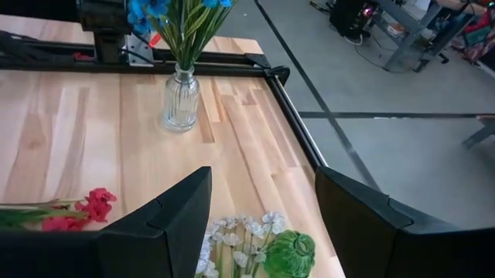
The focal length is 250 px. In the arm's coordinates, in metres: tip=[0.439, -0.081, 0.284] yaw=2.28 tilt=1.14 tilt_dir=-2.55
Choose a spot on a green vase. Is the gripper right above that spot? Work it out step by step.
Green vase: pixel (290, 255)
Spot straight below the gripper: below the picture
Offset right in the picture ≈ 0.109 m
Offset up in the picture ≈ 0.053 m
Picture right, in the arm's axes = (cos(yaw), sin(yaw)) = (cos(2.28), sin(2.28)) = (-0.651, 0.759)
Picture up, in the arm's axes = (-sin(yaw), cos(yaw)) = (-0.759, -0.651)
Move = offset right × picture right + offset up × picture up = 0.109 × (-0.651, 0.759) + 0.053 × (-0.759, -0.651) = (-0.111, 0.048) m
New position = tip + move = (0.439, -0.081) + (-0.111, 0.048) = (0.328, -0.033) m
Length of the move = √((-0.111)² + 0.048²) = 0.121 m
Lined up (within 0.02 m)? 0.121 ≥ 0.02, so no
